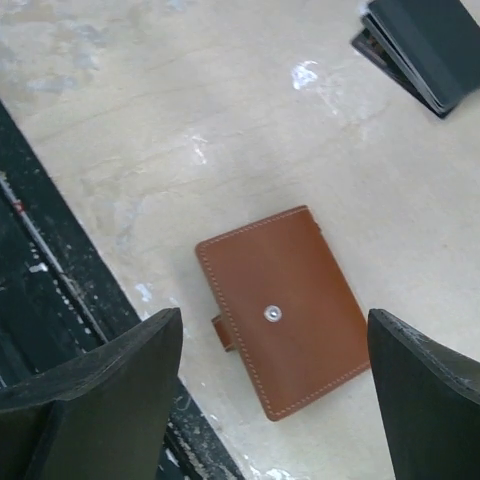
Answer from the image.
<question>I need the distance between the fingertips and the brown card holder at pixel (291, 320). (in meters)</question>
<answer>0.101</answer>
